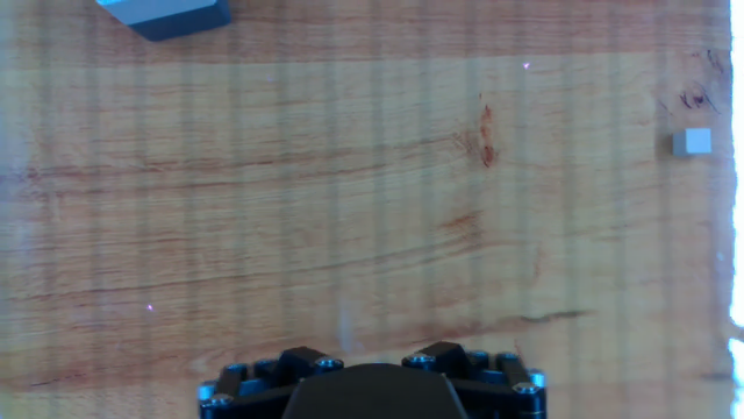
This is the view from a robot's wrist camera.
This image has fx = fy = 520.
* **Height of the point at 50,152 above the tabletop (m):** 0.00
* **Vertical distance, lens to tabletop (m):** 0.45
